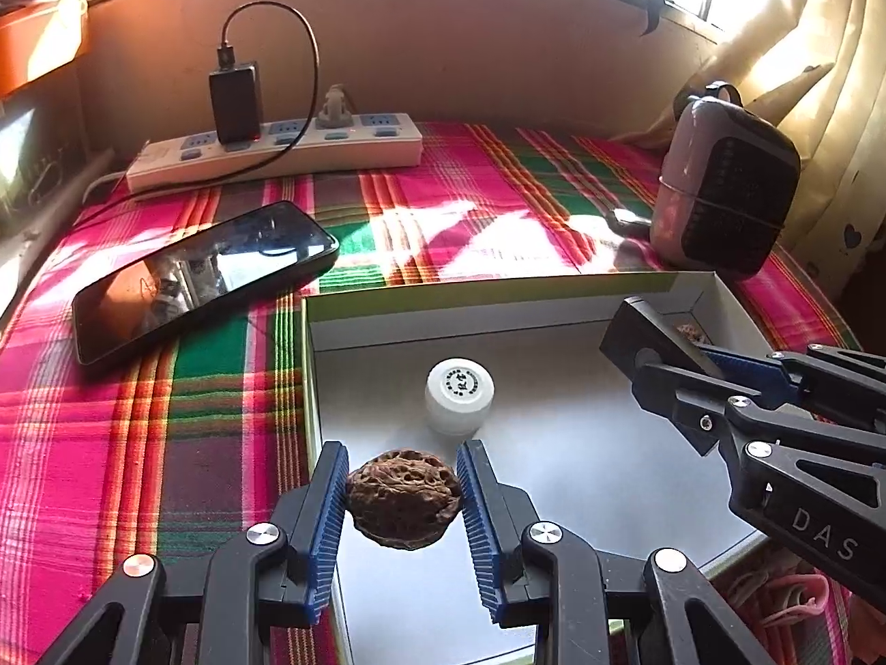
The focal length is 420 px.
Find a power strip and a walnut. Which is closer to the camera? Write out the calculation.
Power strip: pixel (380, 138), depth ≈ 31.1 cm
Walnut: pixel (402, 496), depth ≈ 9.6 cm
Comparison: 9.6 < 31.1
Closer: walnut
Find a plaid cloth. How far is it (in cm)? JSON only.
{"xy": [73, 478], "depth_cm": 14.0}
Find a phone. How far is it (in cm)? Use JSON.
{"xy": [262, 252], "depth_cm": 22.7}
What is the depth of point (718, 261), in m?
0.242
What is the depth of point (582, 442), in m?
0.169
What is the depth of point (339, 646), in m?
0.090
